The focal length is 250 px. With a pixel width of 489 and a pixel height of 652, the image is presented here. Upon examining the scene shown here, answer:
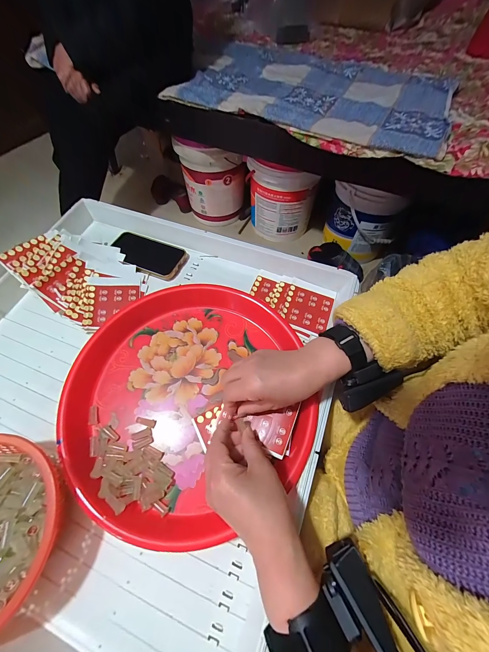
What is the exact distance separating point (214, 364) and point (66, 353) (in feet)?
0.788

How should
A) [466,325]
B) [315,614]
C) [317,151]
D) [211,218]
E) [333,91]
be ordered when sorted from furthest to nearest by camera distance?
[211,218] > [333,91] > [317,151] > [466,325] > [315,614]

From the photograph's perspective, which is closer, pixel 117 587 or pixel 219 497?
pixel 219 497

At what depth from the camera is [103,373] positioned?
0.382 m

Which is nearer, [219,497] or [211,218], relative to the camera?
[219,497]

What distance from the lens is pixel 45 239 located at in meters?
0.449

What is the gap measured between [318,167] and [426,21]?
3.069 ft

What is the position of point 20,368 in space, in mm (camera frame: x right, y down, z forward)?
(-349, 66, 395)

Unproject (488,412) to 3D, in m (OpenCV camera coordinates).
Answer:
(0.168, 0.060, 0.175)

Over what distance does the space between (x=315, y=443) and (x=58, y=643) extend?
13.35 inches

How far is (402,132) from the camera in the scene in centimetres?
64.4

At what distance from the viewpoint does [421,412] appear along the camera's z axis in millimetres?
227

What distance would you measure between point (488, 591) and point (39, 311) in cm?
60.1

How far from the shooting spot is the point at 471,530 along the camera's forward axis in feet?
0.491

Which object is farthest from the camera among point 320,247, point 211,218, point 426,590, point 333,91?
point 211,218

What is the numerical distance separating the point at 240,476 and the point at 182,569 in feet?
0.508

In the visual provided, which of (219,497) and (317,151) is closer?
(219,497)

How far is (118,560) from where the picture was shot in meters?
0.292

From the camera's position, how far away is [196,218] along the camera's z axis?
1332 mm

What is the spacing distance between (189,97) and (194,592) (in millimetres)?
1201

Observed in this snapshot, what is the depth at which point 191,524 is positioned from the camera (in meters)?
0.289

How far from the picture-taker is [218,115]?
83.6cm

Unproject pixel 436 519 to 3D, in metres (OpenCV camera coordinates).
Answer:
(0.129, 0.131, 0.171)
